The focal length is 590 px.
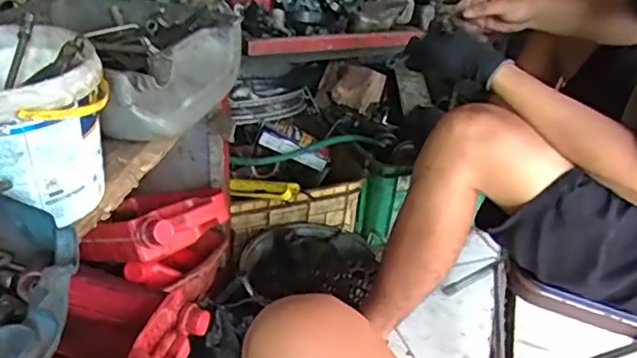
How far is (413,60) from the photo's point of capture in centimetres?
100.6

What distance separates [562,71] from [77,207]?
0.998m

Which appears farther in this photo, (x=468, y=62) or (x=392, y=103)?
(x=392, y=103)

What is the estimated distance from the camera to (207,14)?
3.100 ft

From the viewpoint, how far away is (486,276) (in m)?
1.534

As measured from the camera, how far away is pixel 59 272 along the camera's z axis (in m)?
0.528

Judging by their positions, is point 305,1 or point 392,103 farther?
point 392,103

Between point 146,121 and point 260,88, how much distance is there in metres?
1.054

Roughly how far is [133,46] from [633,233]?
2.687ft

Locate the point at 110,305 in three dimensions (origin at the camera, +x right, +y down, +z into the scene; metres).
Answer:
(-0.394, 0.239, 1.093)

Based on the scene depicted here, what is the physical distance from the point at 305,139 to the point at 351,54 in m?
0.265

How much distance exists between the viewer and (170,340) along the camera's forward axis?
99.3 centimetres

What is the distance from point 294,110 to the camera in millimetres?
1663

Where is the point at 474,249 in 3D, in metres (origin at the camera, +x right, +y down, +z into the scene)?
(0.445, 0.203, 1.739)

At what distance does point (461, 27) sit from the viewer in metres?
1.044

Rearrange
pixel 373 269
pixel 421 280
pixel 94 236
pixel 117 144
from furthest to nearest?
pixel 373 269, pixel 94 236, pixel 421 280, pixel 117 144

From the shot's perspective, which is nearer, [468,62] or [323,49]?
[468,62]

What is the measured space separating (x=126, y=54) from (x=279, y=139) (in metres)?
0.668

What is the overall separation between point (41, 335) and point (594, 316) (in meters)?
0.853

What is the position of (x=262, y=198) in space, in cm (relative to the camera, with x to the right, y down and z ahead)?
(-13.6, 4.7, 141.7)

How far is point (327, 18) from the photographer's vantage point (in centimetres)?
168.5

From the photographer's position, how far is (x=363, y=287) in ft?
4.356

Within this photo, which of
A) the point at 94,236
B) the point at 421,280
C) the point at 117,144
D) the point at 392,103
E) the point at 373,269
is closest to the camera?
the point at 117,144
